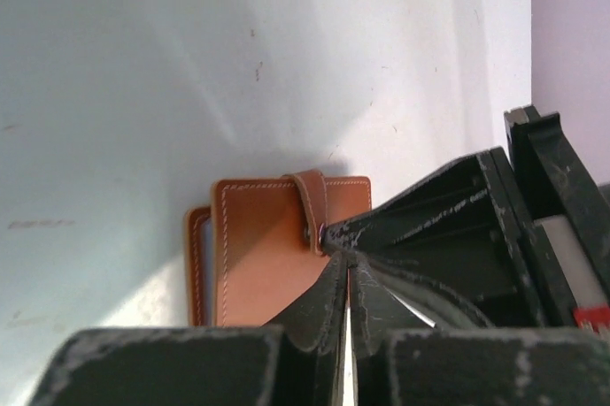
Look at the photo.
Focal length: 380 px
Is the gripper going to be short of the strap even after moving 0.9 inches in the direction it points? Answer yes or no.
yes
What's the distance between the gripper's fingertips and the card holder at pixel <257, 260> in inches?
1.5 inches
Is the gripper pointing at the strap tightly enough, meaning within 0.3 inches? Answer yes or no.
no
